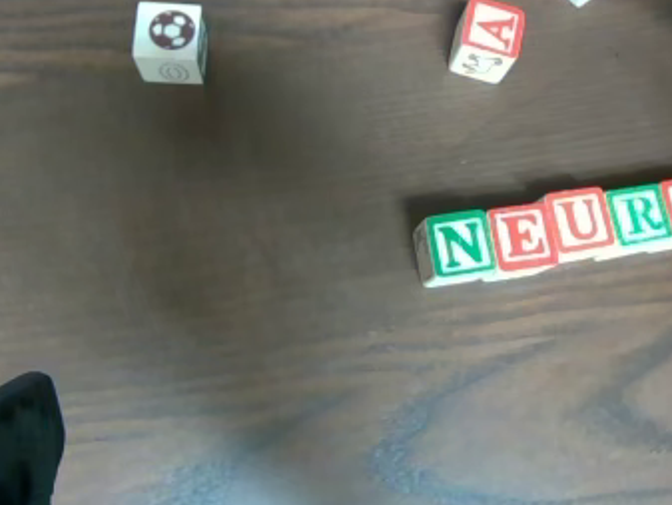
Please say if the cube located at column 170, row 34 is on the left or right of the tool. Confirmed: left.
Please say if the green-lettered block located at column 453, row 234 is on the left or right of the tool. Confirmed: right.
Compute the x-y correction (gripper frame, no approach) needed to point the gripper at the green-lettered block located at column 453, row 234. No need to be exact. Move 4 centimetres to the right and 8 centimetres down.
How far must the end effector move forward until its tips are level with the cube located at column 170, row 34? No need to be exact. About 24 centimetres, forward only.
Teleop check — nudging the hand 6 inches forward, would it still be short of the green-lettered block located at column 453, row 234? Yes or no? Yes.
